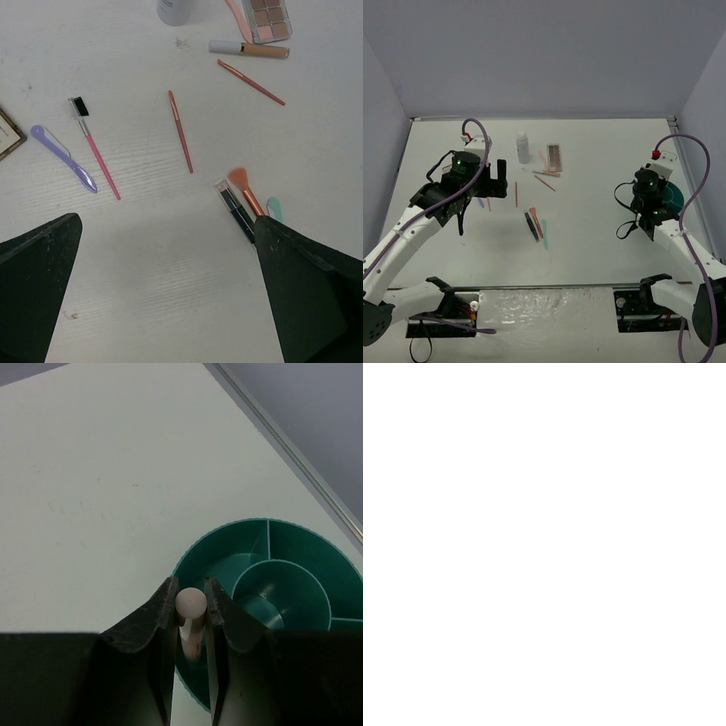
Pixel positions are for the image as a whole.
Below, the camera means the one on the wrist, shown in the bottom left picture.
Where along the depth axis is the spot at pixel column 256, row 496, counting from the camera? Answer in inches.
13.7 inches.

I want the depth gap: how far behind the pale pink stick at column 191, row 606 is the raised rail at column 314, row 476? Answer in inches.
10.2 inches.

Looking at this photo, what's the depth of the spot at pixel column 304, row 579? Answer in inches.
7.7 inches.

Would you say the spot at pixel column 264, row 579 or the spot at pixel column 304, row 506 is farther from the camera?
The spot at pixel column 304, row 506.

